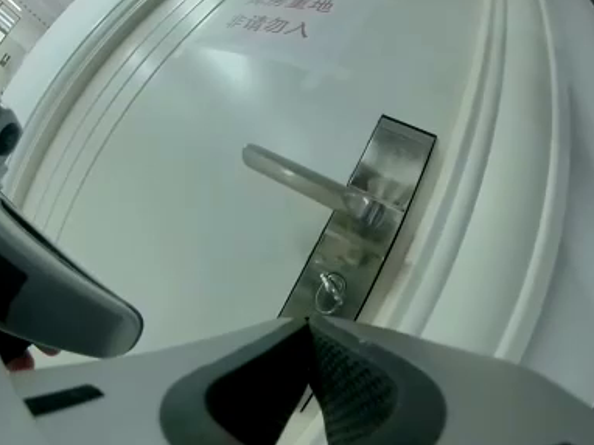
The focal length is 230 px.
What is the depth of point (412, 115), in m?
0.265
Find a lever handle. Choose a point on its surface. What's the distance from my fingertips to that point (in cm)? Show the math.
Where the fingertips would meet: pixel (294, 315), depth: about 10.7 cm
Lever handle: pixel (296, 178), depth: about 20.1 cm
Ahead = object depth - fingertip depth = 20.1 - 10.7 = 9.4 cm
Right of the fingertips: about -0.5 cm
Down from the fingertips: about -7.6 cm
Straight-line distance = sqrt(ahead^2 + right^2 + down^2) = sqrt(9.4^2 + (-0.5)^2 + (-7.6)^2) = 12.1 cm
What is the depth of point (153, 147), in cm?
32.1
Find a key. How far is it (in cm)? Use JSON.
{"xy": [328, 291], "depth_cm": 21.6}
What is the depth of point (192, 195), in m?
0.282
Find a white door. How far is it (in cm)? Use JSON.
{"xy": [170, 215], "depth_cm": 28.0}
